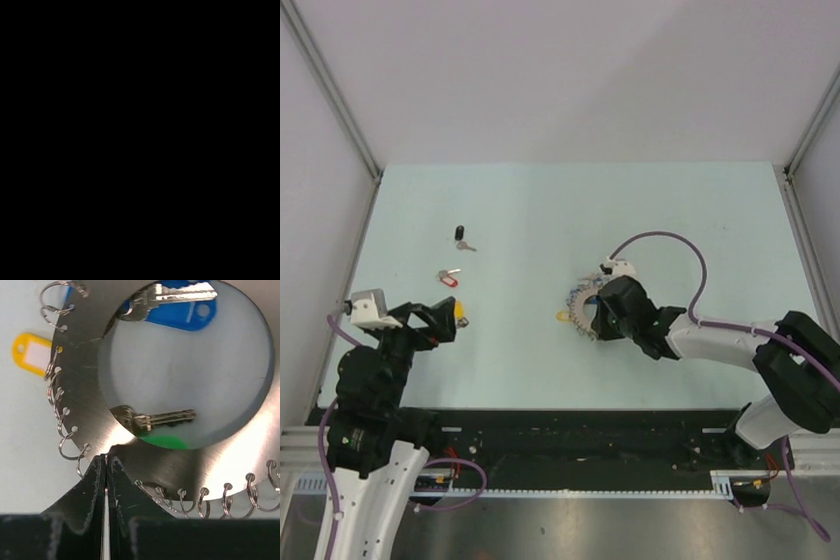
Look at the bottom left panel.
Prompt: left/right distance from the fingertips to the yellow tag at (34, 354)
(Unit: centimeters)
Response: 4.7 centimeters to the left

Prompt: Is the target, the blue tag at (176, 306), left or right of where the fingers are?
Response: Right

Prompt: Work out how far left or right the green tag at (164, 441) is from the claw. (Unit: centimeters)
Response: 3.3 centimeters to the right

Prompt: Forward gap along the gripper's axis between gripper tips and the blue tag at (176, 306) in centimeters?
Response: 7.1 centimeters

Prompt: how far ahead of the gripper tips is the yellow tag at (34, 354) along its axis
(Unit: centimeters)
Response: 8.1 centimeters

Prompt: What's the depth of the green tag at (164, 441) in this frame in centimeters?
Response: 17.3 centimeters

